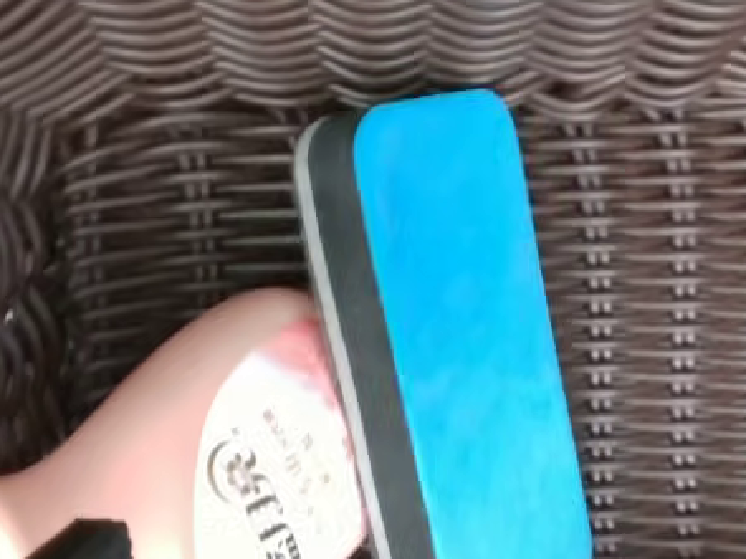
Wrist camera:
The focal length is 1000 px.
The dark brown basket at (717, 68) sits 5.5 in from the gripper's fingertips.
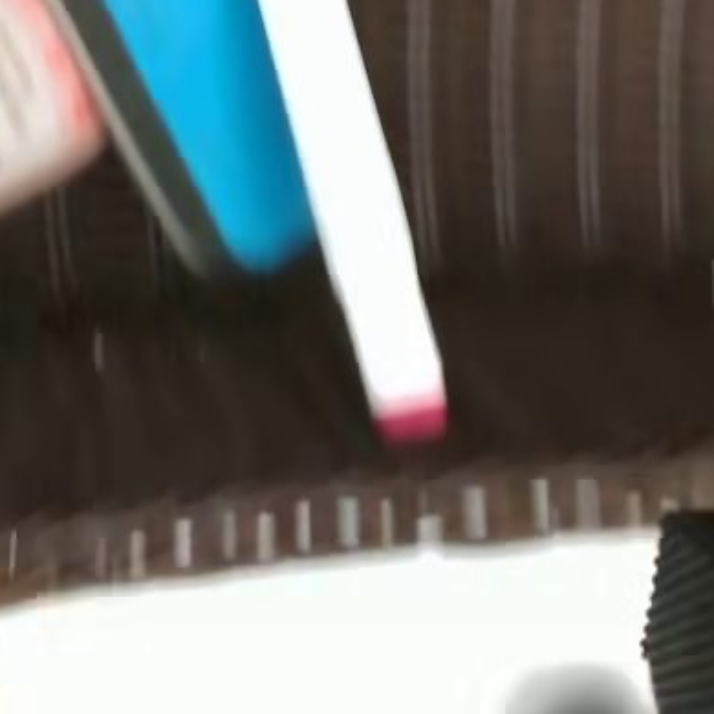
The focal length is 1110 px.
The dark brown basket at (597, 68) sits 7.2 in from the gripper's fingertips.
